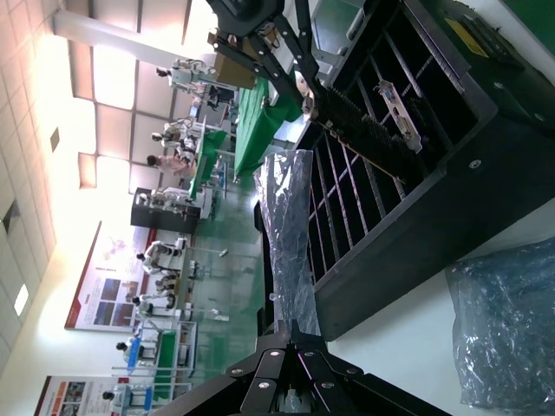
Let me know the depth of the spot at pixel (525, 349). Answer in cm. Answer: ~34.2 centimeters
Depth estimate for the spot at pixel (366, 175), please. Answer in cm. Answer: ~50.7 centimeters
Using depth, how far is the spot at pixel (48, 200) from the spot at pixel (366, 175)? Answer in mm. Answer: ~7622 millimeters
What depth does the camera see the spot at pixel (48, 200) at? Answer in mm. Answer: ~6607 millimeters
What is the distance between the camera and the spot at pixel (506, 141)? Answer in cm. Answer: ~28.7 centimeters
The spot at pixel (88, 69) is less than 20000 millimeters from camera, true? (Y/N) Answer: Y
